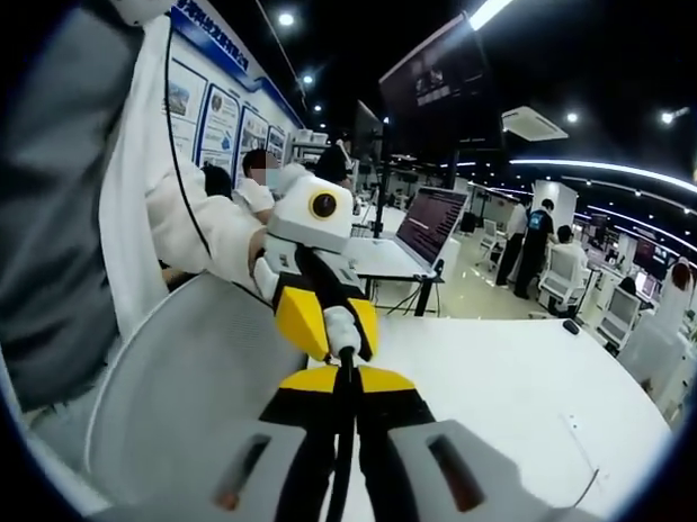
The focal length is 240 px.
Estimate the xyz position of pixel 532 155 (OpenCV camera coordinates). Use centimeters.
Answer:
(371.2, -214.7, 339.2)

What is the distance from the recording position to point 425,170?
4418mm

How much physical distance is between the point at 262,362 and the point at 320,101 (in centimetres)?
462.7

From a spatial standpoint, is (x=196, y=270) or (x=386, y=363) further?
(x=386, y=363)

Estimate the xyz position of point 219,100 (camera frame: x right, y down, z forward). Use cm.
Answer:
(-111.2, -137.4, 146.5)

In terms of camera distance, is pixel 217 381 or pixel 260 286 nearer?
pixel 260 286

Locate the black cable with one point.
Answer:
[346,397]

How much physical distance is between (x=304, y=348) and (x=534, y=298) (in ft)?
13.064

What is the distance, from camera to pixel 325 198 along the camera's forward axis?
21.0 cm

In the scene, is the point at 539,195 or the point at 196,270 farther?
the point at 539,195

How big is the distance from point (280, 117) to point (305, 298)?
380.5 centimetres

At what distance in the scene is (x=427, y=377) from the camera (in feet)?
1.479

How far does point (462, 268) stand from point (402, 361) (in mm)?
3800

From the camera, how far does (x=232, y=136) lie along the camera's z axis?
1888mm

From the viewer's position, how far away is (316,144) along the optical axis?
3948mm

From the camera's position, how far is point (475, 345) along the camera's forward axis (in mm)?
569

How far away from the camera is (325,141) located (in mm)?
4044

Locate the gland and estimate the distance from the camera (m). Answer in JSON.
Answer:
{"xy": [342, 329], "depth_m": 0.129}

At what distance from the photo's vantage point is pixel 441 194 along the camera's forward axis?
0.688 m
